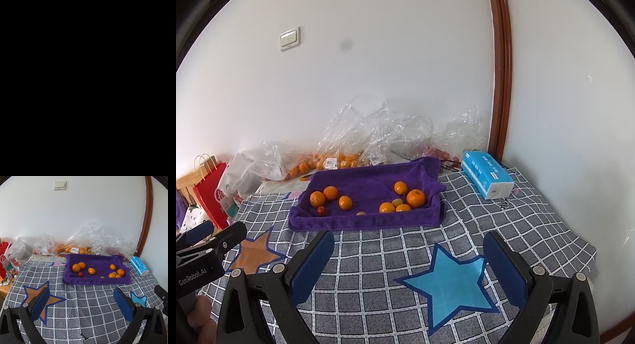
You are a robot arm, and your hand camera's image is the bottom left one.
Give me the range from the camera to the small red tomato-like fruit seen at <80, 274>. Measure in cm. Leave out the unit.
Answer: 36.4
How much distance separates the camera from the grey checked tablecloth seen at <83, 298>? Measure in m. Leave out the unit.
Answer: 0.280
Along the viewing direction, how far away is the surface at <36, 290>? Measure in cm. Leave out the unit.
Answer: 26.7
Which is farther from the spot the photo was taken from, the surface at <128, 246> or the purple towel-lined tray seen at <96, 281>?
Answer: surface at <128, 246>
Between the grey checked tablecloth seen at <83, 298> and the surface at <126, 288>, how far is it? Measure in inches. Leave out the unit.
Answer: 9.1
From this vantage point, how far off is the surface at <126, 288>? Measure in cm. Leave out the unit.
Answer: 34.6
